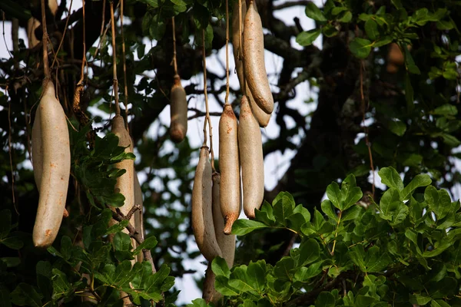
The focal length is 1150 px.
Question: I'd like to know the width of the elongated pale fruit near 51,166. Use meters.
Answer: Around 0.086 m across.

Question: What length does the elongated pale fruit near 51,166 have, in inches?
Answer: around 16.3 in

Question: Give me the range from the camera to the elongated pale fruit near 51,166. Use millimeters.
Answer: That's 2916 mm.

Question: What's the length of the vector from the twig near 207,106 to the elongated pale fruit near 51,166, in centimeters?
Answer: It's about 62.5 cm.

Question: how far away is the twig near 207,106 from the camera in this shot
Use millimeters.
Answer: About 3376 mm.

